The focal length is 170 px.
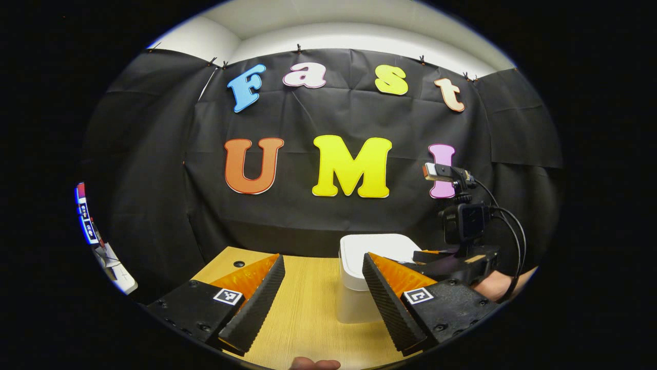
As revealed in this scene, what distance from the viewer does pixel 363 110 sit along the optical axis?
66.0 cm

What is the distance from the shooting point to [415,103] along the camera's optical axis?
2.150ft

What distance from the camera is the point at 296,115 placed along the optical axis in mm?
651

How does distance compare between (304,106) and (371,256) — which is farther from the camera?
(304,106)

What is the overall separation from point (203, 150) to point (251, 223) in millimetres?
475

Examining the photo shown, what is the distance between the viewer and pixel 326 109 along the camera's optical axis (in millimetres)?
650

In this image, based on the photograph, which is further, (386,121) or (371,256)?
(386,121)

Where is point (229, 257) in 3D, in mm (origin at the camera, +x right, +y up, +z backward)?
(-450, -364, -602)

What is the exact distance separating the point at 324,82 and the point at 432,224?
96.0 cm

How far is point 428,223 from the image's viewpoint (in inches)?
27.54

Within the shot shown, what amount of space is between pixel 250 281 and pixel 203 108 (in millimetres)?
945

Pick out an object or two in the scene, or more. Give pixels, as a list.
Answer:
- table (308,313)

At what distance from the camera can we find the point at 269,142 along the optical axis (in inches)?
25.72

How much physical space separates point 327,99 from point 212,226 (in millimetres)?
904

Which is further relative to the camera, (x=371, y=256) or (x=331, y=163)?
(x=331, y=163)

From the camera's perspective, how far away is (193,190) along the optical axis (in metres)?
0.64

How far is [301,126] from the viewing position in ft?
2.16

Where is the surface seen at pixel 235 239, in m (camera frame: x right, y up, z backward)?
(-0.456, -0.292, -0.697)
